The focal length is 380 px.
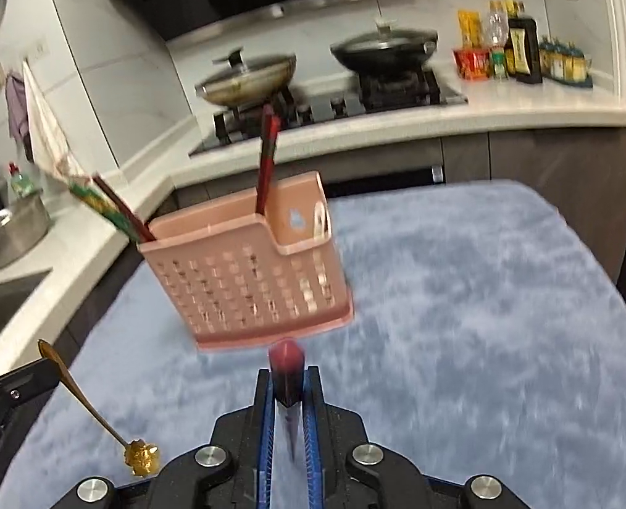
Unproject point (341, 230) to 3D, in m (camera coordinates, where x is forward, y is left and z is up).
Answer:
(0.561, -0.041, 0.035)

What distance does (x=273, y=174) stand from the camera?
912mm

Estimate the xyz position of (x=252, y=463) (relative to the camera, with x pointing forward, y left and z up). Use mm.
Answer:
(73, 13, -45)

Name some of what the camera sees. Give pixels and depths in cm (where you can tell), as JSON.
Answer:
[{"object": "thin gold-coloured spoon", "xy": [84, 398]}, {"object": "dark red chopstick", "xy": [287, 367], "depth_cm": 11.2}]

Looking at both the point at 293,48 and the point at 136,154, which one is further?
the point at 293,48

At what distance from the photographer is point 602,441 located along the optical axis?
20.2cm

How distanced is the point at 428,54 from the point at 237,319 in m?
0.91

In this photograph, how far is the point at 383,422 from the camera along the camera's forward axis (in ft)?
0.93

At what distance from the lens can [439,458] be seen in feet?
0.80

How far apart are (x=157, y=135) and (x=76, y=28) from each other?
0.47 m

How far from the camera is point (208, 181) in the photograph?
3.059 feet

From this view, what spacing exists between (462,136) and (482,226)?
1.423 feet

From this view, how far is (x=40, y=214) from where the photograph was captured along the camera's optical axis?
32.02 inches

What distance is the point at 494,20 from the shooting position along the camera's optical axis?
3.398ft

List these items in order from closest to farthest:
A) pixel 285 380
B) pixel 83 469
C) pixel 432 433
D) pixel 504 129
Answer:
1. pixel 285 380
2. pixel 432 433
3. pixel 83 469
4. pixel 504 129

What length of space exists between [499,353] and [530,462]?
0.357 feet

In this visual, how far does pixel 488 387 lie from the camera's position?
280 millimetres

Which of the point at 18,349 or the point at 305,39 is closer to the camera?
the point at 18,349
